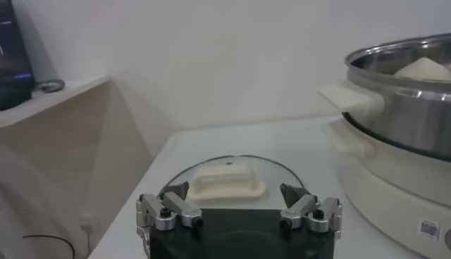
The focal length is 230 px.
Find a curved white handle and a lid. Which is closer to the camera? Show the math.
Curved white handle: at (354, 100), depth ~ 25.5 cm
Lid: at (235, 181), depth ~ 39.4 cm
Depths: 25.5 < 39.4
Closer: curved white handle
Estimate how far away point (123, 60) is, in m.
0.683
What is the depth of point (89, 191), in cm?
93.4
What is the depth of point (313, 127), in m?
0.614
